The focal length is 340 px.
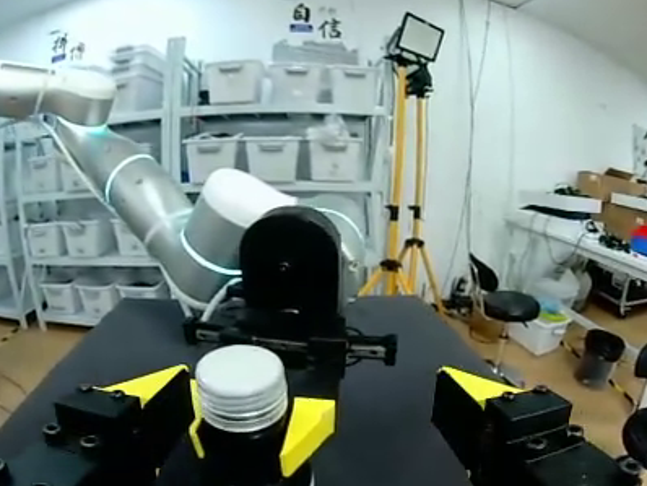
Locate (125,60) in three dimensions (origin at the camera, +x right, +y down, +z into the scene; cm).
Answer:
(-107.1, -101.2, 145.4)

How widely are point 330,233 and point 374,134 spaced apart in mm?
1679

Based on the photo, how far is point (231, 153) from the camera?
1654mm

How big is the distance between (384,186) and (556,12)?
2286 mm

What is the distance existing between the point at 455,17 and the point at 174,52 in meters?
1.983

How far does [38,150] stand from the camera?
170.5 cm

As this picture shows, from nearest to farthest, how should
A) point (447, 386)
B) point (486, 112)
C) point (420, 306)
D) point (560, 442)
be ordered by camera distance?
point (560, 442) → point (447, 386) → point (420, 306) → point (486, 112)

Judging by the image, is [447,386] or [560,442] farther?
[447,386]

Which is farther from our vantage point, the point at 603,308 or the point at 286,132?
the point at 603,308

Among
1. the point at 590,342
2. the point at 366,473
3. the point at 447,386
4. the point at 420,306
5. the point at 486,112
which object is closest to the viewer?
the point at 447,386

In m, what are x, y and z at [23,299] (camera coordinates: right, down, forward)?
(-2.024, 0.360, 1.624)

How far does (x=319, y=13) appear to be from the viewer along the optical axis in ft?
6.458

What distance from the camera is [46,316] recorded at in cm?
162.5

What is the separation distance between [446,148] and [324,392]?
2.374 metres

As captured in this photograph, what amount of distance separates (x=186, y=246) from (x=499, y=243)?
261.3 centimetres

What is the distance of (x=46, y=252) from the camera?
5.274ft

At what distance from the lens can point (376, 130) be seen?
174.5 centimetres

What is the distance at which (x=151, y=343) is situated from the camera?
514 mm

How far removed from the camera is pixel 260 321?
218 millimetres

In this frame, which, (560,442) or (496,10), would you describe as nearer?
(560,442)

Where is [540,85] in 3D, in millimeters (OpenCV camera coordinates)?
(1792, -1319, 2195)

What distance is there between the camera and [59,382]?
35.7 cm

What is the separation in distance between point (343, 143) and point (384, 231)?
0.584m
